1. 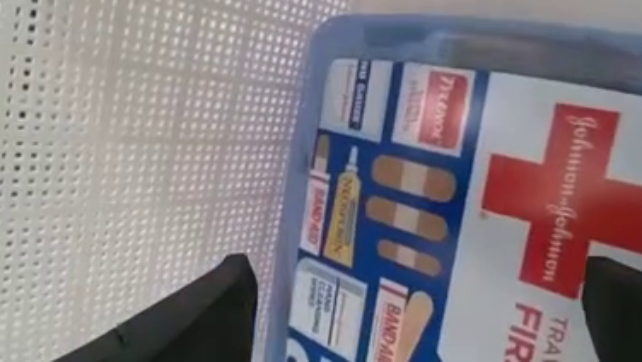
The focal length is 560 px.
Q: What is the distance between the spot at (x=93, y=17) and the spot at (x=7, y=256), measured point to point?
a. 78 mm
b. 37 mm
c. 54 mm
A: a
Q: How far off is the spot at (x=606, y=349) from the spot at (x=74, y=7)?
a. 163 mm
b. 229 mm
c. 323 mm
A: a
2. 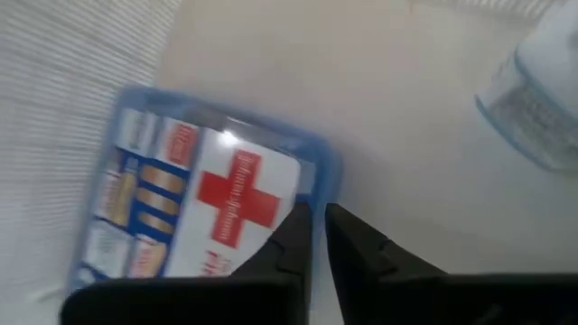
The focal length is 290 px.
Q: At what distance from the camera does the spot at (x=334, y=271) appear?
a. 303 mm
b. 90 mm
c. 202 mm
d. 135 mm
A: b
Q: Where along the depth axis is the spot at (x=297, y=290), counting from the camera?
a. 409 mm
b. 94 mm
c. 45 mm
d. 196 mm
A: c
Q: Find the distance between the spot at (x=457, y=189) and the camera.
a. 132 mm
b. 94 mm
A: a
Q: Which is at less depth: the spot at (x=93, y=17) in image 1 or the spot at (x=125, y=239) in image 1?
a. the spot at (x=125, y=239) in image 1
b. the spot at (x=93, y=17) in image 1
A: b
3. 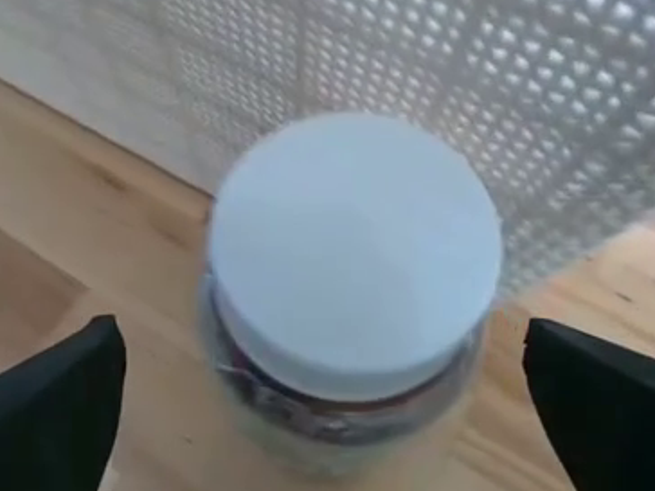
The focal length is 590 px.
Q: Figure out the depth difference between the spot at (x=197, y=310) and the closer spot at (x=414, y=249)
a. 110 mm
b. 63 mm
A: a
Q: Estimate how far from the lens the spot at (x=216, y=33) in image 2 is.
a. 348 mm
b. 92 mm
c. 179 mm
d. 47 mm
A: c
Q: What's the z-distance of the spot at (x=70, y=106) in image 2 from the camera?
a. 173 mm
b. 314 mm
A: a
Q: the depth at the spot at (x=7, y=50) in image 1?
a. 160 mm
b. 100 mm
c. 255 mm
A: a
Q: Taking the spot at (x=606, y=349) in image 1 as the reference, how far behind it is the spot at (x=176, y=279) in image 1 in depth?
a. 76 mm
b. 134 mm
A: b
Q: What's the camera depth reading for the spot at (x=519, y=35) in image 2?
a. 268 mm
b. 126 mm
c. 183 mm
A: b
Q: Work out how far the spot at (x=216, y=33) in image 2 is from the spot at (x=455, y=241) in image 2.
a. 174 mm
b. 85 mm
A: a
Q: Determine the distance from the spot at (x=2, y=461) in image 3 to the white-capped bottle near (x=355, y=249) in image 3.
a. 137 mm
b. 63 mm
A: b
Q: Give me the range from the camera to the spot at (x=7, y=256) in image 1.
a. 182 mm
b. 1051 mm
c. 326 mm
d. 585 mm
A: a
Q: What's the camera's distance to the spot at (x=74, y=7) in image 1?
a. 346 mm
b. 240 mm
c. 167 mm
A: c
